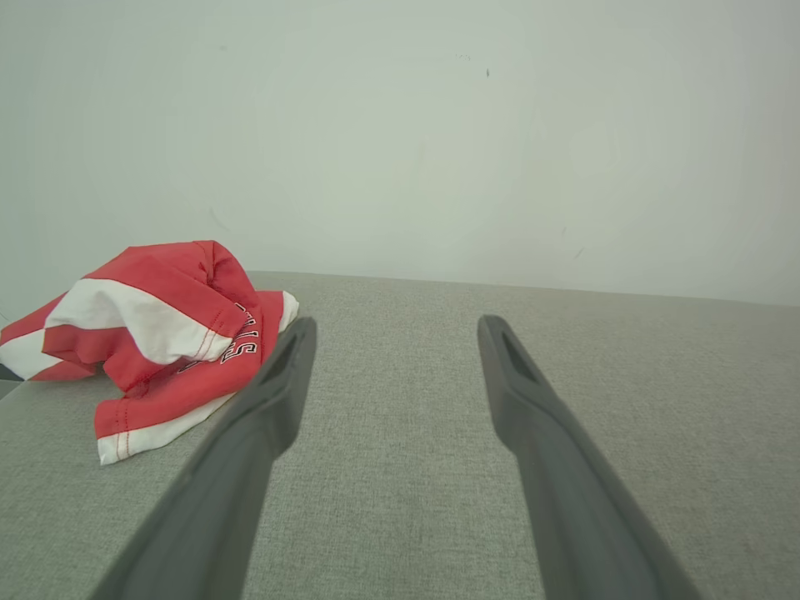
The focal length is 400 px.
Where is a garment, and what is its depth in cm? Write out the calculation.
Pixel: (163, 315)
Endpoints: (105, 264), (206, 417)
Size in the image = √((206 − 105)² + (417 − 264)²) = 183 px
True size ≈ 12.7 cm
Depth = focal length × true size ÷ size in the image = 400 × 12.7 ÷ 183 = 27.8 cm
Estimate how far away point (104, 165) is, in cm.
60.4
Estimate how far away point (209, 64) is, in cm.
54.3
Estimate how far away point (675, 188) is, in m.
0.587
